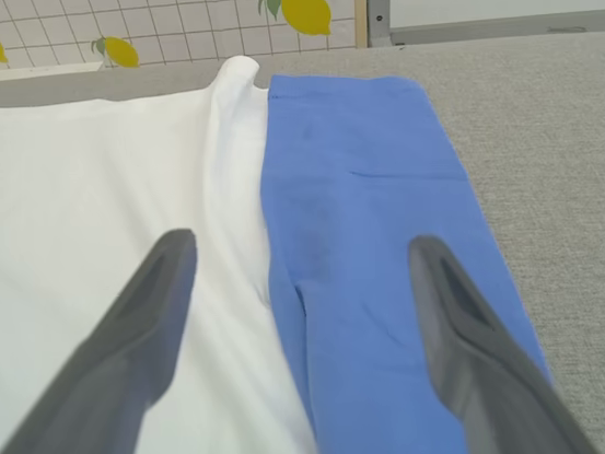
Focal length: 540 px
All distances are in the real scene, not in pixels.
The spot at (507, 292) and the spot at (455, 304) are 15.0 cm apart.
The spot at (50, 438) and the spot at (568, 179) are 27.5 cm apart.
The spot at (338, 312) and the spot at (530, 228) are 10.5 cm apart.
The spot at (50, 438) sits 6.4 cm from the camera.
